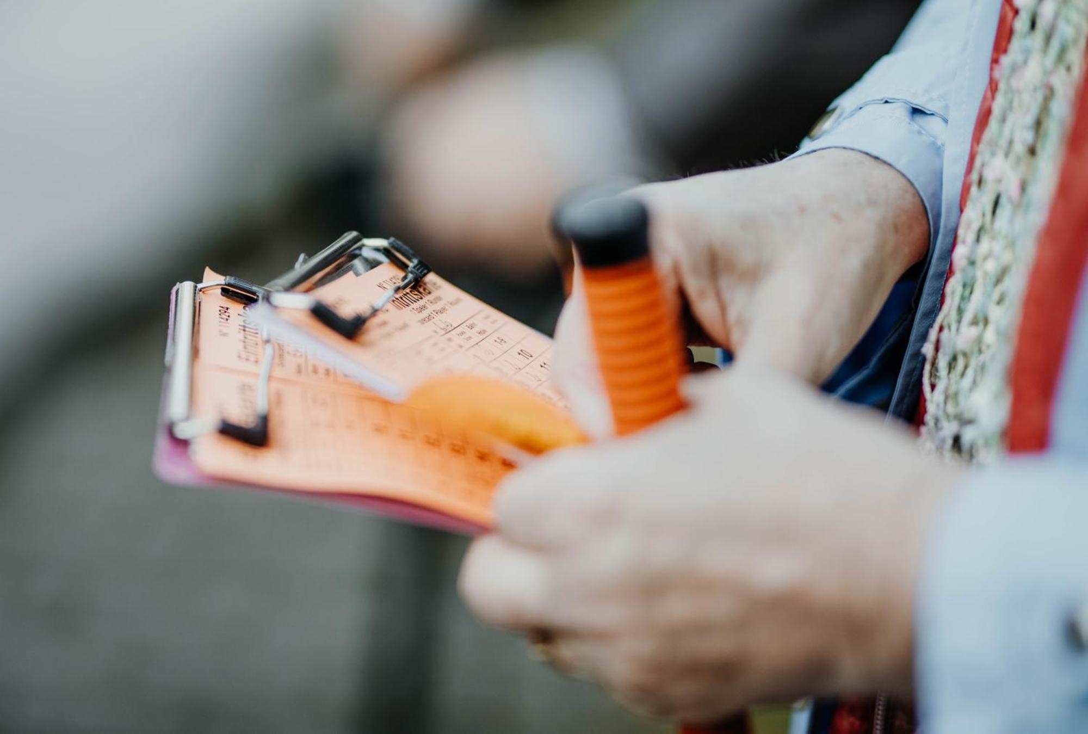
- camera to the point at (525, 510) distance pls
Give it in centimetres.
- approx. 36.4 cm
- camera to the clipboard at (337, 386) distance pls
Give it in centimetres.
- approx. 43.2 cm
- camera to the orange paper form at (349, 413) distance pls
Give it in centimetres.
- approx. 42.0 cm
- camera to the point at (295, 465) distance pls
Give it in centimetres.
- approx. 38.8 cm
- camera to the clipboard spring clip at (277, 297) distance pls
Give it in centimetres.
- approx. 40.9 cm
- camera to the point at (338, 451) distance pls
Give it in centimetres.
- approx. 39.9 cm
